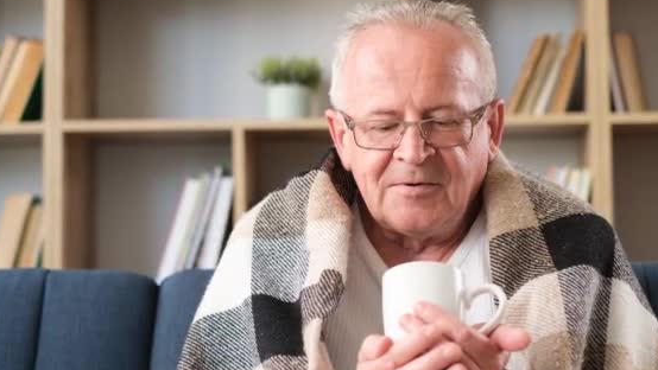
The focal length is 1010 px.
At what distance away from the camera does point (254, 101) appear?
9.44 ft

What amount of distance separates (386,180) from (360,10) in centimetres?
27

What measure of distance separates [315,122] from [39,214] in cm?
79

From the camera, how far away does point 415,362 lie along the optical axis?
1122mm

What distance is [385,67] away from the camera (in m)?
1.43

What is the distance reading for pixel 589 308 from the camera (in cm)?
139

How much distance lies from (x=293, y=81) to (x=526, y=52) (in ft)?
2.21

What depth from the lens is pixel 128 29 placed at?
2.92m

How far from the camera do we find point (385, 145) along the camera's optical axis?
1.42 meters

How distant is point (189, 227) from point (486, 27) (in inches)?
39.6

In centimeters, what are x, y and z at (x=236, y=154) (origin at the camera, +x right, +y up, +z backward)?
(-24, 8, -261)

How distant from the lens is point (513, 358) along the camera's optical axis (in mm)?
1357

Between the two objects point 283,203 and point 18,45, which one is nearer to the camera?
point 283,203

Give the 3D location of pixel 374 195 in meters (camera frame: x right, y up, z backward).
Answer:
(0.07, -0.01, -1.46)

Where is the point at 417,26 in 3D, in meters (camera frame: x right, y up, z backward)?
(0.13, 0.23, -1.46)

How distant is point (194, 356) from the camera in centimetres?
149

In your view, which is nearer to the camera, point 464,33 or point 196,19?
point 464,33

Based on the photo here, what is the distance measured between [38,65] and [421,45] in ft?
5.10

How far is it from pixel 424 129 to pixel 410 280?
1.15 feet

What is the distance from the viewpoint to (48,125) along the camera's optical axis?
2.61 meters
